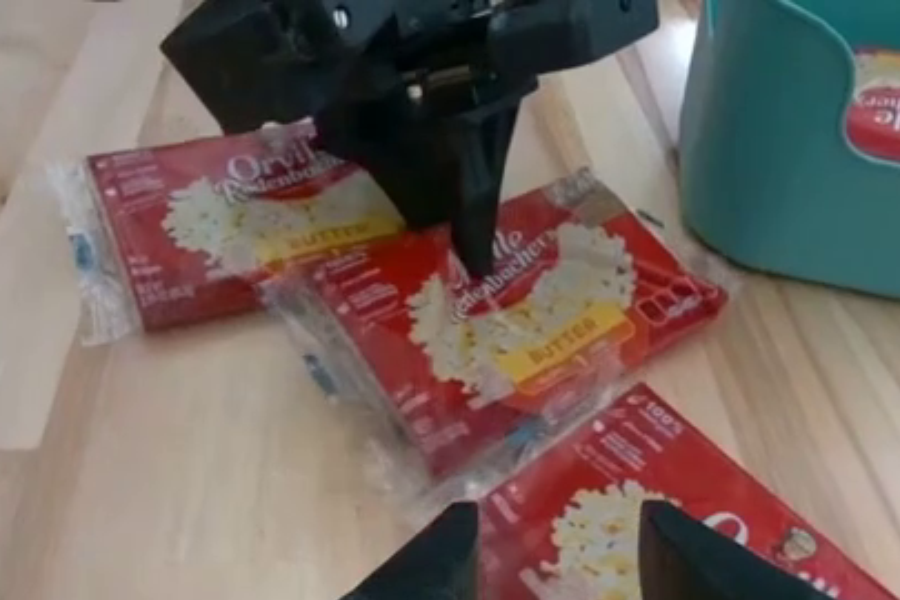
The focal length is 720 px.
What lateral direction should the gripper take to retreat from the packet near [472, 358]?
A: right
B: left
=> A
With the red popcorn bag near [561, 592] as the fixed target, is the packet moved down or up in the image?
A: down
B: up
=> A
